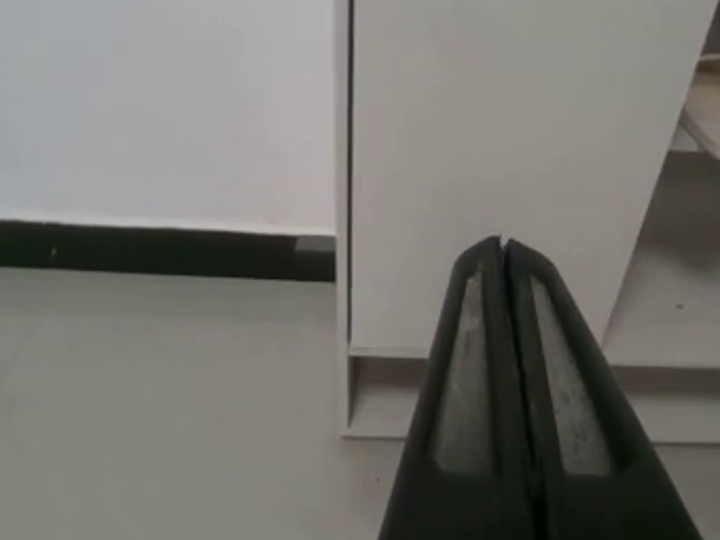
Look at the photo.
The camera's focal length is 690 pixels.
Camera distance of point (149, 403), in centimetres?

69.3 centimeters

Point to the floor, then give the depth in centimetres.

(47, 454), 65.6 centimeters

